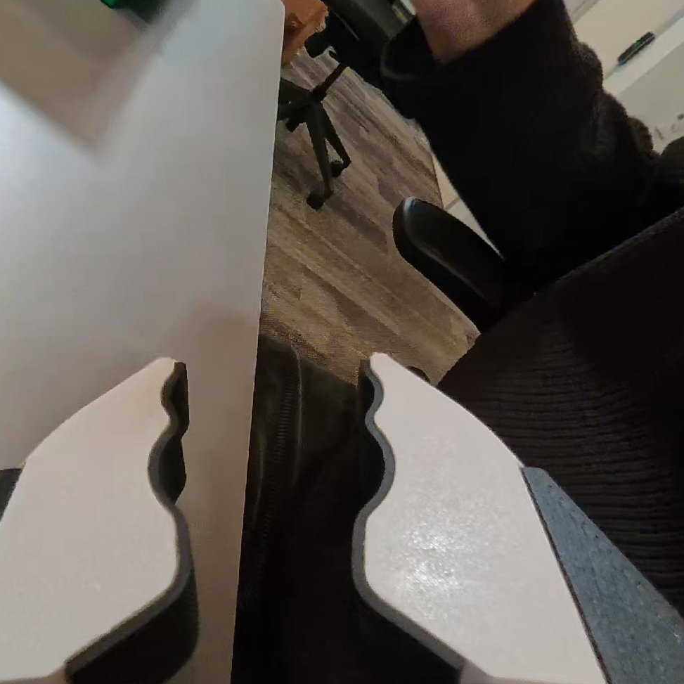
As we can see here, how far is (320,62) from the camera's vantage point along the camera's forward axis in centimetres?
338.2

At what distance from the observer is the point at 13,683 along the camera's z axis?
0.055m

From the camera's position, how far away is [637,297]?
287 millimetres

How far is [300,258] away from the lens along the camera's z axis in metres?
1.950

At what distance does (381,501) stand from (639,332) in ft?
0.754

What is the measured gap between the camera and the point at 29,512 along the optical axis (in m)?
0.077

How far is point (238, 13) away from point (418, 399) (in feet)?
1.583

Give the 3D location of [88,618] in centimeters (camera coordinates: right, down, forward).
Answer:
(-3.1, 3.4, 6.2)

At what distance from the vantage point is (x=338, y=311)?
1.935 metres

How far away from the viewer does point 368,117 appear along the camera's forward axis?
3.549 meters

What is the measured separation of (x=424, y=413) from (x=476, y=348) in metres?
0.250

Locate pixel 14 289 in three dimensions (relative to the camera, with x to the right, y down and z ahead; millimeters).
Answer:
(-107, -16, 176)

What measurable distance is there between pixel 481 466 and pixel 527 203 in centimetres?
30.1

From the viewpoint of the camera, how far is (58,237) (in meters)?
0.204

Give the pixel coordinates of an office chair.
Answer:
(350, 21)
